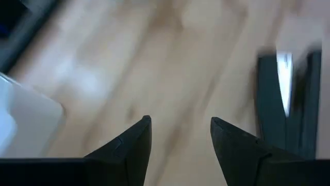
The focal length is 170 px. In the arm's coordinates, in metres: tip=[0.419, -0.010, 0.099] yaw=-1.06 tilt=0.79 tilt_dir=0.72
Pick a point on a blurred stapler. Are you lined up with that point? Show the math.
Blurred stapler: at (286, 103)
Where the gripper would land if lowered straight down: (192, 142)
Error right in the picture: about 0.091 m
Error up in the picture: about 0.028 m
Picture right, in the arm's axes = (cos(yaw), sin(yaw)) = (cos(-1.06), sin(-1.06)) = (0.489, -0.872)
Picture up, in the arm's axes = (-sin(yaw), cos(yaw)) = (0.872, 0.489)
Move = error right * picture right + error up * picture up = 0.091 * (0.489, -0.872) + 0.028 * (0.872, 0.489) = (0.069, -0.066) m
Target = tip + move = (0.419, -0.010) + (0.069, -0.066) = (0.488, -0.076) m
Distance to move = sqrt(0.069^2 + (-0.066)^2) = 0.095 m
Lined up (within 0.02 m)? 0.095 >= 0.02, so no
